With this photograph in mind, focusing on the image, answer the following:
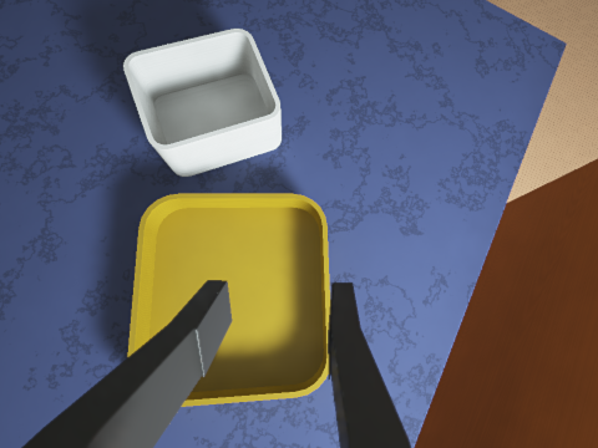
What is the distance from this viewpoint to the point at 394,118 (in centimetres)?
49.3

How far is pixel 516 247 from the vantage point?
0.863m

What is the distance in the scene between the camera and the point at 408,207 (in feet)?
1.518

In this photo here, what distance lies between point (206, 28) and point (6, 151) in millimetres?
292

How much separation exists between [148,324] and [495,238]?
3.141 feet

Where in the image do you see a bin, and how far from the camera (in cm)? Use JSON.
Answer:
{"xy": [206, 101], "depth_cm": 48.6}

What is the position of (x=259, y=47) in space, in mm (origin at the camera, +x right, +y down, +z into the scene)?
(-52, -250, 512)

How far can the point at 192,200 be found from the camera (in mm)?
425

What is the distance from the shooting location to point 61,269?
434 millimetres

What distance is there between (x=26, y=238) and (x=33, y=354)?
12.9 cm

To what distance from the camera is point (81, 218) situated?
17.67 inches

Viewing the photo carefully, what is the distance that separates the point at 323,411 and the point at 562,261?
1.930 feet

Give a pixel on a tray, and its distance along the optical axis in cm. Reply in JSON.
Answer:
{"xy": [261, 288], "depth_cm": 43.1}

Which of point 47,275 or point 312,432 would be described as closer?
point 312,432

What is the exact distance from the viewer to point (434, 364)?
1.367 ft

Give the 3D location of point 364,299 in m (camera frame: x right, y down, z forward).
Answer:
(0.083, 0.094, 0.433)

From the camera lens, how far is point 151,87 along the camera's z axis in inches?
18.27
